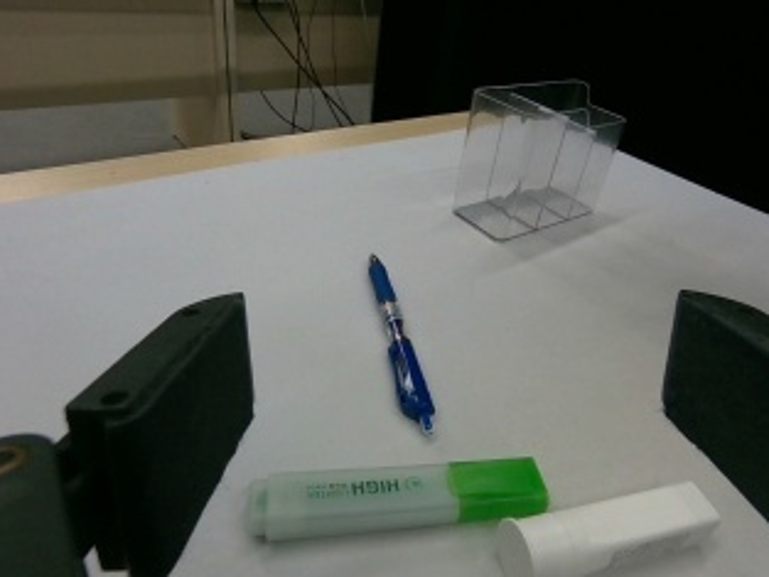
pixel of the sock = Not in this picture.
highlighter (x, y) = 401,497
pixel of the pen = 399,347
